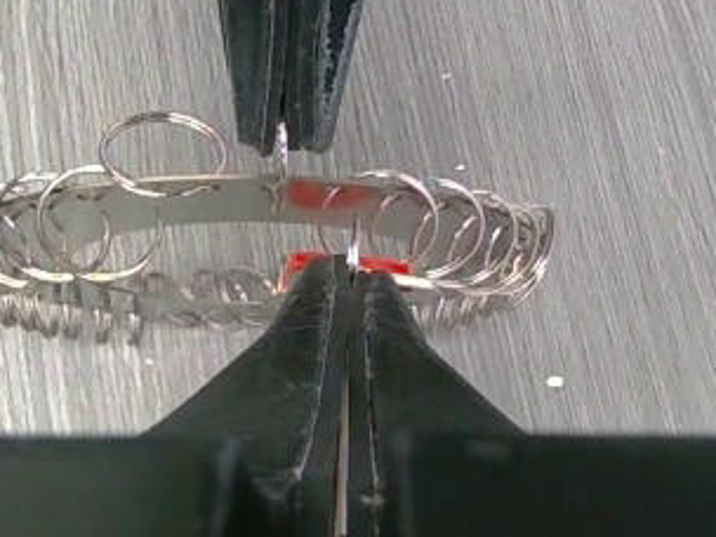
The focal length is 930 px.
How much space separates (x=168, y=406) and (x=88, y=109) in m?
0.102

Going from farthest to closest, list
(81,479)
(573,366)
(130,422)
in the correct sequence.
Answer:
(573,366) > (130,422) > (81,479)

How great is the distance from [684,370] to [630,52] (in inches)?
4.68

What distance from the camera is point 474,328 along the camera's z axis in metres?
0.315

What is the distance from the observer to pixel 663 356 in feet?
1.062

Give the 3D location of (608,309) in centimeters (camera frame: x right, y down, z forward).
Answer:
(8.7, 1.4, 32.4)

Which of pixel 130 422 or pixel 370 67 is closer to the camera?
pixel 130 422

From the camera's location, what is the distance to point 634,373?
0.321 meters

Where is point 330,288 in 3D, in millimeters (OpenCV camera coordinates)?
(-4, 3, 133)

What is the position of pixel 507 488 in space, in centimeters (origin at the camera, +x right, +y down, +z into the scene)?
(0.5, 0.8, 3.4)

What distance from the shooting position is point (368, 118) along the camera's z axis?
32.2 centimetres

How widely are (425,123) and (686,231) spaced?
0.338 ft

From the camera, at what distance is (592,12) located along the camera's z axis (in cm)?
34.4

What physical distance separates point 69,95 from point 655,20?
0.720ft

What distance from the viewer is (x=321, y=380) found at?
97 millimetres

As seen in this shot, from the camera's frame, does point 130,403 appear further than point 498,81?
No

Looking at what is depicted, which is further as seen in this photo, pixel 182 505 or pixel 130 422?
pixel 130 422

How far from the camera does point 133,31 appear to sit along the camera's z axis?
0.314 metres

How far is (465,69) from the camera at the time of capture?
33.1cm

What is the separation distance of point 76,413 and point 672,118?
0.234 m

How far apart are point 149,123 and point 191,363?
0.082m

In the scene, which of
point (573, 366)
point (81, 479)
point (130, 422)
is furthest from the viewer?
point (573, 366)

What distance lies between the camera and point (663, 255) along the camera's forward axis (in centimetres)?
33.1
